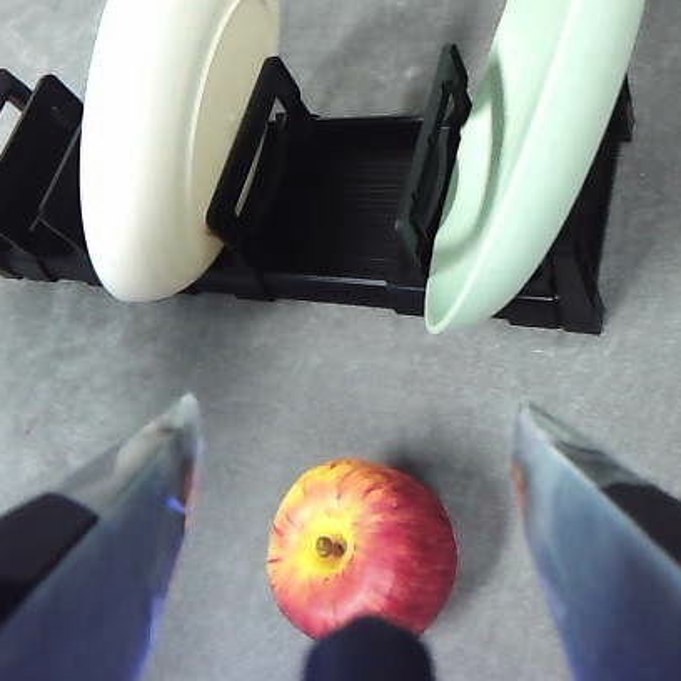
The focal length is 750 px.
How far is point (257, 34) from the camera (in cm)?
36.9
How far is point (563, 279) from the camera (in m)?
0.30
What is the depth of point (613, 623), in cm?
9.6
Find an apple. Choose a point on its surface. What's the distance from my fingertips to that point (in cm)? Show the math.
Where the fingertips would meet: pixel (356, 423), depth ≈ 13.4 cm
Apple: pixel (363, 546), depth ≈ 27.1 cm
Forward = object depth − fingertip depth = 27.1 − 13.4 = 13.7 cm
Right of the fingertips ≈ 0.2 cm
Down from the fingertips ≈ 7.1 cm
Total distance = √(forward² + right² + down²) = √(13.7² + 0.2² + 7.1²) = 15.4 cm
